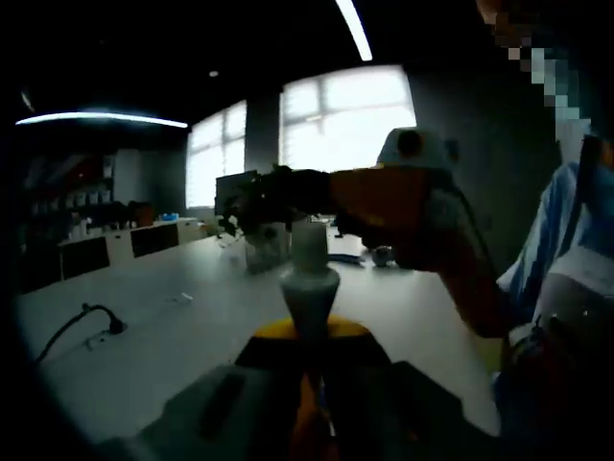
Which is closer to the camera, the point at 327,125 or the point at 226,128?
the point at 327,125

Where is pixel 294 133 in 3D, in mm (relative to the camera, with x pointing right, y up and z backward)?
(-256, 1264, -2475)

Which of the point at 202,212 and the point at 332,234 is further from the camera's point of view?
the point at 202,212

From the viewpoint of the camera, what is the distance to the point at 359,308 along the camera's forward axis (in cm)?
36.9

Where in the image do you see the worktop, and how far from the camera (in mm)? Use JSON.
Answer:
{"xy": [172, 336], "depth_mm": 244}

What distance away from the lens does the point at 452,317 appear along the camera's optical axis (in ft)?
0.933

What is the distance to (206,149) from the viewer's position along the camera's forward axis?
312.7 cm

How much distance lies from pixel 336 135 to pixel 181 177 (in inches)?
130.20

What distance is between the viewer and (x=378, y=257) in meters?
0.614

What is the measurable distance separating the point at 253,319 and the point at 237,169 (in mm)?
2979

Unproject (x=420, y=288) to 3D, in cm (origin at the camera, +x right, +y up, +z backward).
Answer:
(26.1, -14.6, -42.5)

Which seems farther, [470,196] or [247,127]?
[247,127]

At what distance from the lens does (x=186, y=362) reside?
19.6cm

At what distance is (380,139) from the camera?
2.076 m

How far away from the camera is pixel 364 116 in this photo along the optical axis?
6.886ft

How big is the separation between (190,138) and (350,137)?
3.287 m

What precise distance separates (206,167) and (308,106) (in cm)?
211.1

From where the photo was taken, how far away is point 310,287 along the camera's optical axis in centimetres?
7.4
